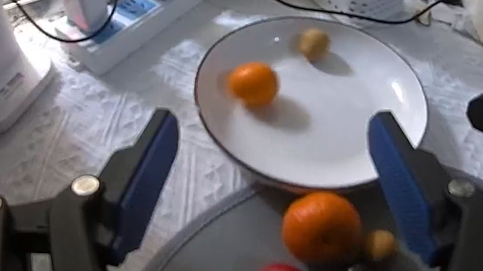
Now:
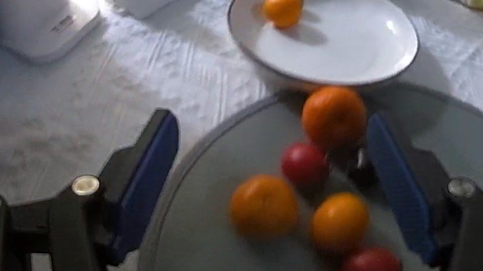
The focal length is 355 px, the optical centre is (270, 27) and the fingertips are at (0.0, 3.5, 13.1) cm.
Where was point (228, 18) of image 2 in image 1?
[196, 83]
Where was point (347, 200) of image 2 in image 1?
out of view
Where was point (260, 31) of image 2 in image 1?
[230, 113]
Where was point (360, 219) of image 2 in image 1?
out of view
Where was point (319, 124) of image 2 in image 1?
[303, 242]
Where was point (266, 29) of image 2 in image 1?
[237, 110]
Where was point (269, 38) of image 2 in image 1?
[241, 122]
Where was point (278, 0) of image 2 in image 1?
[250, 74]
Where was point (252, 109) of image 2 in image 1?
[225, 206]
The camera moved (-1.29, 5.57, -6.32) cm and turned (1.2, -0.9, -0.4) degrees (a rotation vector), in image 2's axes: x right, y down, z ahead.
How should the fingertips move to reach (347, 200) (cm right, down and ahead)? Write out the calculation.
In image 1: out of view, so can't triangulate
Depth by eye ≈ 17.9 cm
Right of the camera ≈ 4.3 cm
Down from the camera ≈ 9.7 cm
From the fingertips = (right, down, depth) − fingertips = (4.3, 9.7, 17.9) − (0.0, 3.5, 13.1) = (4.3, 6.2, 4.8) cm
Between the fingers? no
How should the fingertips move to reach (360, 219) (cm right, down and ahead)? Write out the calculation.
In image 1: out of view, so can't triangulate
Depth by eye ≈ 17.0 cm
Right of the camera ≈ 4.9 cm
Down from the camera ≈ 10.6 cm
From the fingertips = (right, down, depth) − fingertips = (4.9, 10.6, 17.0) − (0.0, 3.5, 13.1) = (4.9, 7.1, 3.9) cm
Between the fingers? no
